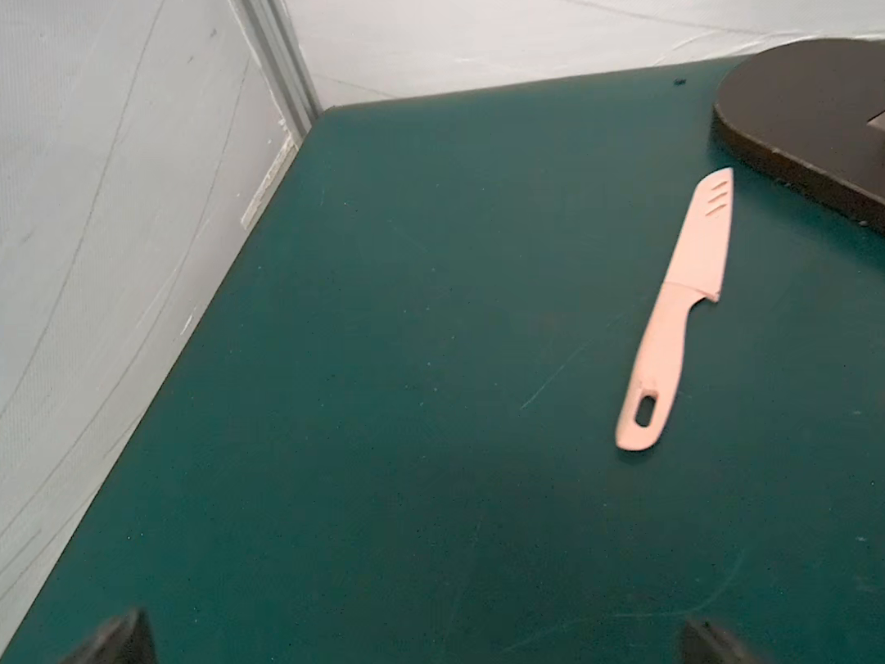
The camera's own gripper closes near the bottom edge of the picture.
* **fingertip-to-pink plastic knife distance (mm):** 272
